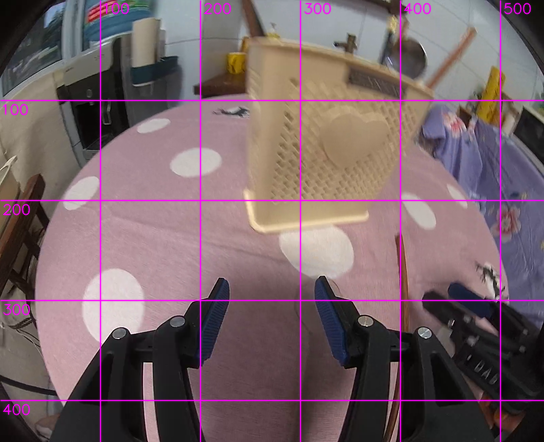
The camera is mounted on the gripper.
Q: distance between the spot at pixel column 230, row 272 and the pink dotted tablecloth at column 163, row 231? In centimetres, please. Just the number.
7.8
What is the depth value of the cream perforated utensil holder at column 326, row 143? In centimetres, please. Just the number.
12.8
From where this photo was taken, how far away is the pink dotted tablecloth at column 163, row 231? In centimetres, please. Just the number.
18.0
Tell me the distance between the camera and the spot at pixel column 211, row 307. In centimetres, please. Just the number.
9.0
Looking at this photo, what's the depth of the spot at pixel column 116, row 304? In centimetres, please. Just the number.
12.8
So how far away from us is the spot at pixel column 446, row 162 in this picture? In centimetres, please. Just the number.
51.8
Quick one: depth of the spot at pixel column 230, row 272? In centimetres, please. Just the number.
16.4
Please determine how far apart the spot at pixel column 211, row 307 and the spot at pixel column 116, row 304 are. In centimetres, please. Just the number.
11.1
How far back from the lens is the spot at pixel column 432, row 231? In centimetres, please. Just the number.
22.5
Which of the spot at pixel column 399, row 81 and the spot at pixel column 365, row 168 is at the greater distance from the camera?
spot at pixel column 365, row 168
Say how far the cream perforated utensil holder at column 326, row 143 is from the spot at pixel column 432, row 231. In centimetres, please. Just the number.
21.7
